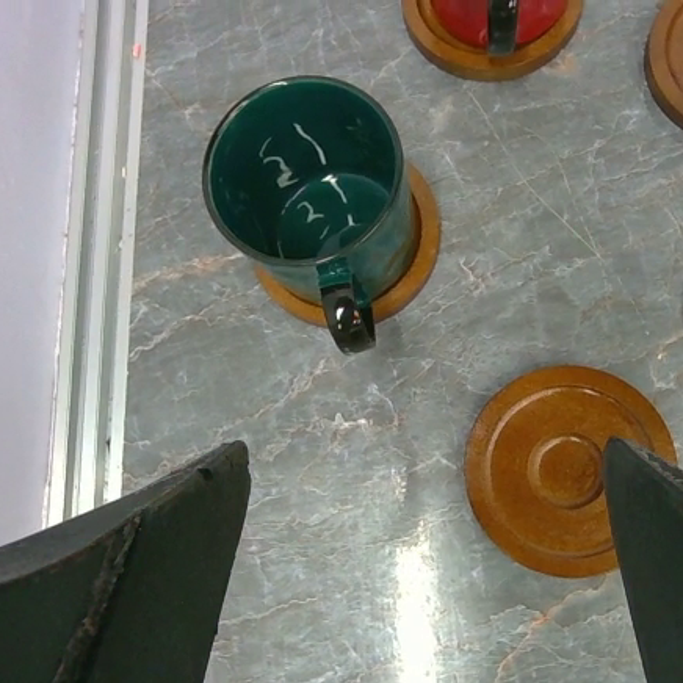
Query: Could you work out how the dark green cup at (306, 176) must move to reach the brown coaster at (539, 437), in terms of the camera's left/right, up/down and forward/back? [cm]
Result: 12.5 cm right, 14.2 cm down, 1.0 cm back.
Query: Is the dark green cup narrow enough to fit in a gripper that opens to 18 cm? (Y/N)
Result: Y.
